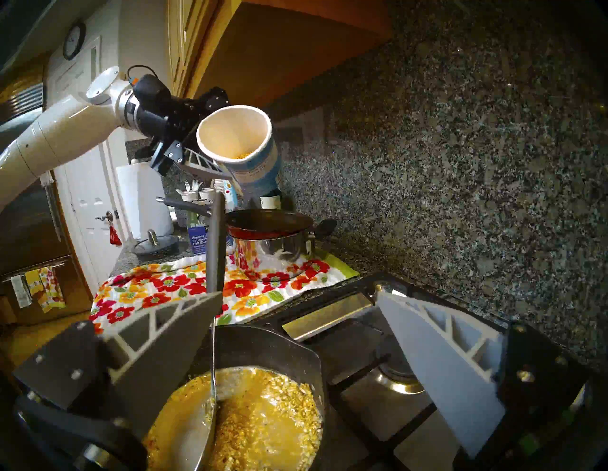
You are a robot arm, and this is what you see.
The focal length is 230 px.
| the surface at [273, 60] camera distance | 446 millimeters |
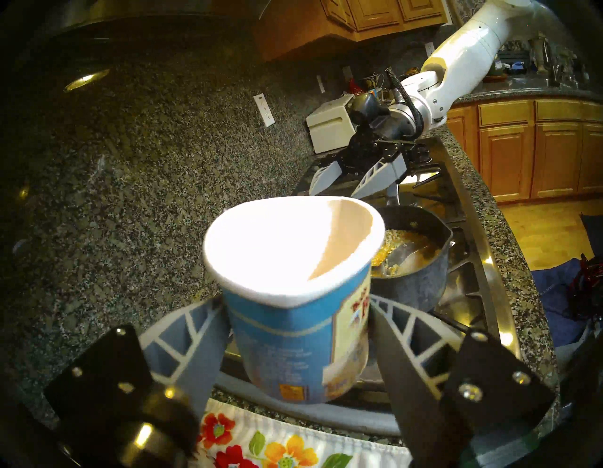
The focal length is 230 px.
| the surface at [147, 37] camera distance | 393 millimeters |
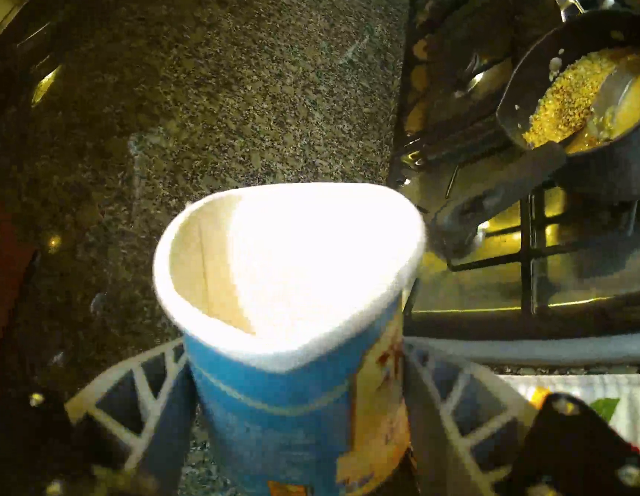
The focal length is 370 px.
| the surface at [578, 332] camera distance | 308 millimeters |
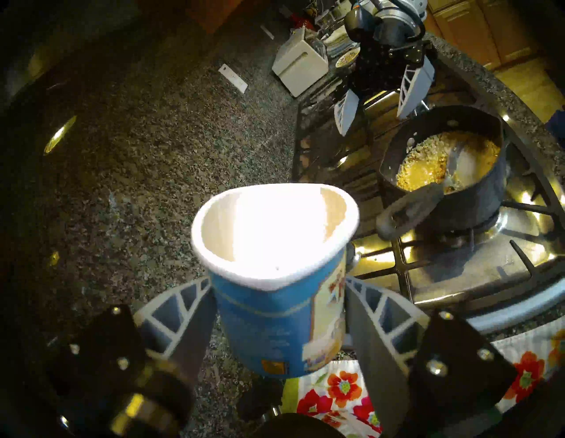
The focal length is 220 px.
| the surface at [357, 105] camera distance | 300 millimeters |
